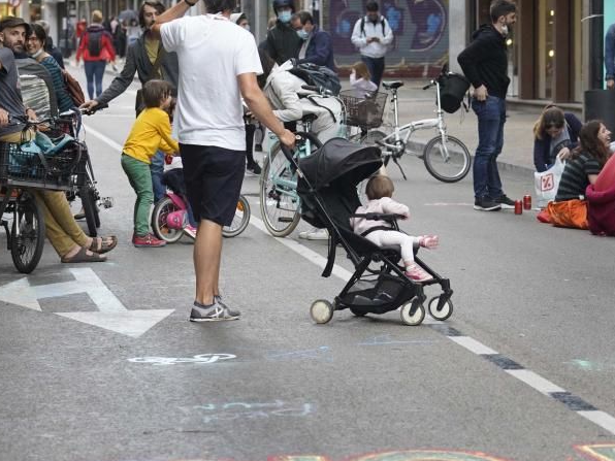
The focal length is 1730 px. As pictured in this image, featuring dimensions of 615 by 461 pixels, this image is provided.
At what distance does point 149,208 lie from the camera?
1281 centimetres

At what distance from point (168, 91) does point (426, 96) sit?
23088 millimetres

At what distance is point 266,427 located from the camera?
6.66 m

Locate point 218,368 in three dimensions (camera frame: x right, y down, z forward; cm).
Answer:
(-41, 63, 795)

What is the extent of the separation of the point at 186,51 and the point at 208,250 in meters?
1.07

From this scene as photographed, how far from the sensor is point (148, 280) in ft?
36.1

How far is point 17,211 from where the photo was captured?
1142 centimetres

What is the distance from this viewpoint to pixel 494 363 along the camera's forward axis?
8.03 meters

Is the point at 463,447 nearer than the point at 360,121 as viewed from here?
Yes

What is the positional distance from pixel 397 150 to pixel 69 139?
630cm

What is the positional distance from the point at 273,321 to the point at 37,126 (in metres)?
2.93

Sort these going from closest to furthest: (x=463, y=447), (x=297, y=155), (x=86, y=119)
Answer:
(x=463, y=447)
(x=297, y=155)
(x=86, y=119)

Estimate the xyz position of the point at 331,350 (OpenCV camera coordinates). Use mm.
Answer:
(117, 580, 8416)

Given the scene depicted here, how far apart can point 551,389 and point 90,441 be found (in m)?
2.07

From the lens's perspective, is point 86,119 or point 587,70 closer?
point 587,70

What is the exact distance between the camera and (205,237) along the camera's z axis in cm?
916

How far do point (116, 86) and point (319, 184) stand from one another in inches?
187

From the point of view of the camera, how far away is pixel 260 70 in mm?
9387

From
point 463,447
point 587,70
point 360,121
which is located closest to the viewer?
point 463,447

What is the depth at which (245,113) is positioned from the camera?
54.1 ft

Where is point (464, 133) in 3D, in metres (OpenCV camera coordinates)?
(2.22, -1.37, 24.40)

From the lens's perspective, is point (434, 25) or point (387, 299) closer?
point (387, 299)

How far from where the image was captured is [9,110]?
11.7 metres
